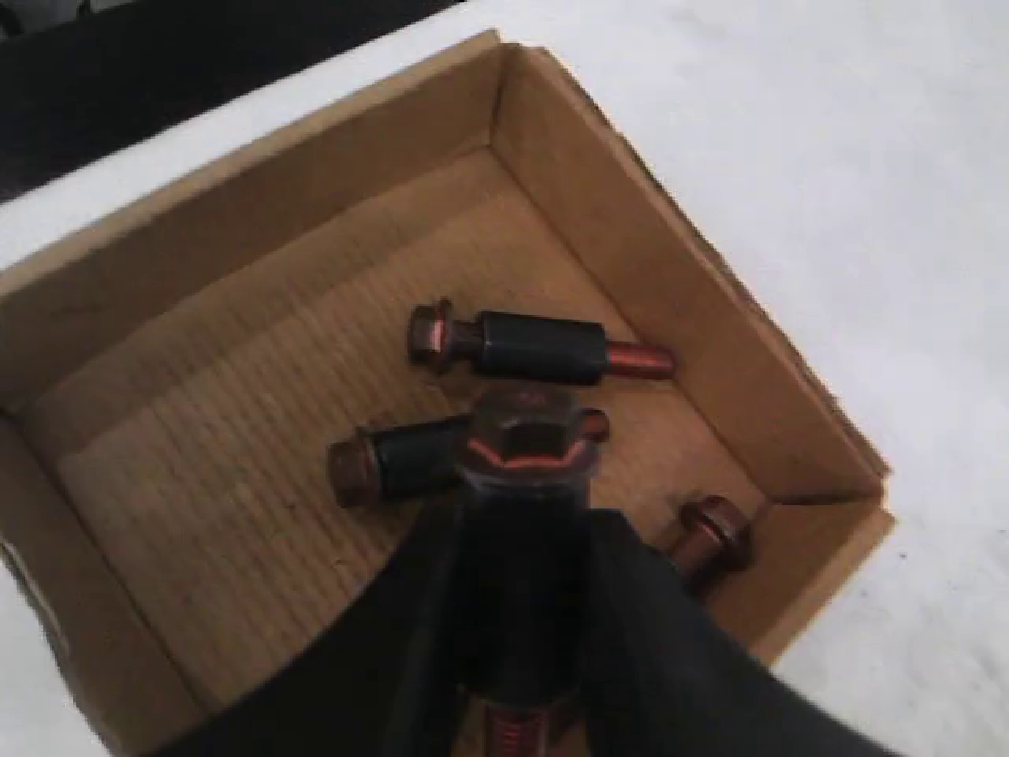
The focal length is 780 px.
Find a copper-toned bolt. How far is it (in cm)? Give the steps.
Pixel: (716, 540)
Edge pixels: (672, 547), (749, 525)
Span in the image = sqrt((749 - 672)**2 + (547 - 525)**2) = 80 px
True span ~ 2.1 cm
Depth = focal length * true span / span in the image = 780 * 2.1 / 80 = 20.5 cm
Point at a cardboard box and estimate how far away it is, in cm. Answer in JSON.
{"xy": [194, 343], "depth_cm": 19.9}
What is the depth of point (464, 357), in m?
0.204
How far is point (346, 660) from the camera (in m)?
0.076
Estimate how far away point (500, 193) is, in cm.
23.4
